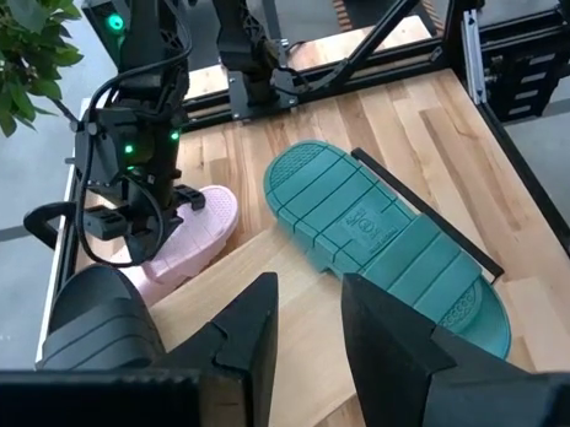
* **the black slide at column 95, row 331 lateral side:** left
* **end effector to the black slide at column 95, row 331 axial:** 18.5 centimeters
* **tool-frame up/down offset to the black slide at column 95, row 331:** 14.4 centimeters down
